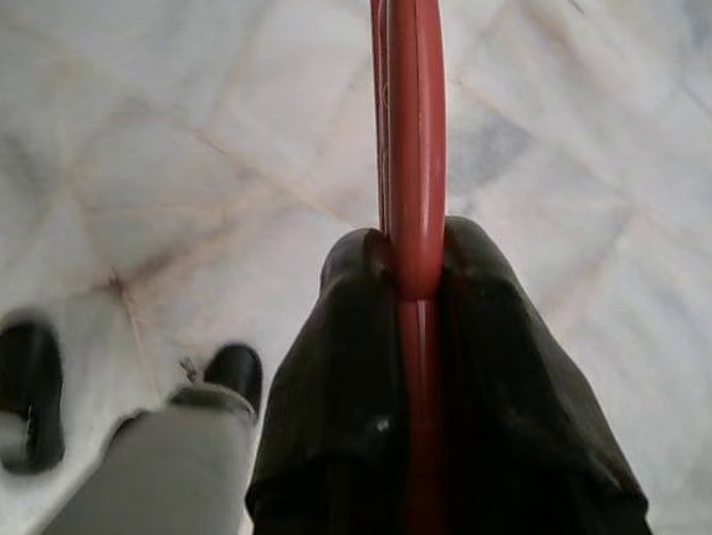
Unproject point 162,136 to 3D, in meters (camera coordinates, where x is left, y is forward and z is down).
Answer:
(0.244, 0.621, -0.165)

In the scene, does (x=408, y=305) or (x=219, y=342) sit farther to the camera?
(x=219, y=342)

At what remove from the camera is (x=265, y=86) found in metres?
0.639

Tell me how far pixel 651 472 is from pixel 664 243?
0.325 meters

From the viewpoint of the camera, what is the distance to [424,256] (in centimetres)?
7.2

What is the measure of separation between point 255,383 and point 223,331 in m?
0.078

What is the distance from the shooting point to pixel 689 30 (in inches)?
30.47

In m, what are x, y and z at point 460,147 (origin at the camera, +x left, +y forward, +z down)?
(-0.141, 0.679, -0.163)

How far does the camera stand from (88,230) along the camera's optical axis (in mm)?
606

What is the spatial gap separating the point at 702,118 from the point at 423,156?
0.890m

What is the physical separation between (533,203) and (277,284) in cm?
36.6

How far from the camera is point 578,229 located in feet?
2.317

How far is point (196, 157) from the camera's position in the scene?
626mm

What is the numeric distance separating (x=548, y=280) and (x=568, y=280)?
30mm

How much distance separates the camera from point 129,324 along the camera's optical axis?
0.612 meters

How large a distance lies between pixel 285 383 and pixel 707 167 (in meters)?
0.894

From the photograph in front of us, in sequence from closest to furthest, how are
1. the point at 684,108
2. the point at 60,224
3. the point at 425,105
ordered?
the point at 425,105
the point at 60,224
the point at 684,108

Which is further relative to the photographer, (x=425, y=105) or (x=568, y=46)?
(x=568, y=46)

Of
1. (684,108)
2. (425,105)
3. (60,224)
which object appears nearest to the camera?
(425,105)

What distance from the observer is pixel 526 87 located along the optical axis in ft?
2.289

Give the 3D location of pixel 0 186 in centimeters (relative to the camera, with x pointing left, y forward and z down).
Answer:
(42.9, 59.2, -9.8)

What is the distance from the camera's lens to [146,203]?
61.7 cm
